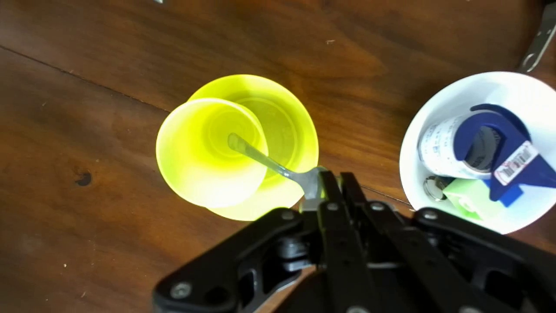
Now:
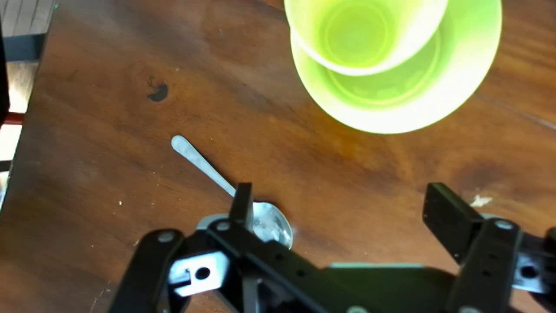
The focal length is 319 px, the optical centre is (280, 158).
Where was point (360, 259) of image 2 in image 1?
hidden
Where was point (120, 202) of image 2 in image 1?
[64, 265]
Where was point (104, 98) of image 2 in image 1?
[38, 184]
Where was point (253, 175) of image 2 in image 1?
[170, 238]
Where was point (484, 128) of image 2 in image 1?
hidden
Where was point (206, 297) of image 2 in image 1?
out of view
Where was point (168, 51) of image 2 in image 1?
[87, 146]
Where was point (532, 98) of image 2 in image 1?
[365, 175]
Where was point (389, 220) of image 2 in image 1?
hidden
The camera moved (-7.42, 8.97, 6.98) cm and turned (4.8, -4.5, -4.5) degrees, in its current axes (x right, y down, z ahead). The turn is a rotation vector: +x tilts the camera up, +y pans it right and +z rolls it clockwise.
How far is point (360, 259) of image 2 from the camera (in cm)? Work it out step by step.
Match in image 1: hidden, so can't triangulate
Depth by eye ~ 25.7 cm
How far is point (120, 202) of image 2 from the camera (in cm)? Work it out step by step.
Match in image 1: (64, 265)
Lens distortion: small
Corrected for the turn = (64, 265) rotated by (-4.8, 4.5, 4.5) degrees = (85, 273)
Shift in y = 273 - 202 = 71 px
Pixels from centre = 273 - 158 = 115 px
Depth = (focal length * move down - pixels from centre * move ahead) / shift = (319 * 8.97 - 115 * 6.98) / 71 = (2861.43 - 802.7) / 71 = 2058.73 / 71 = 29.0 cm
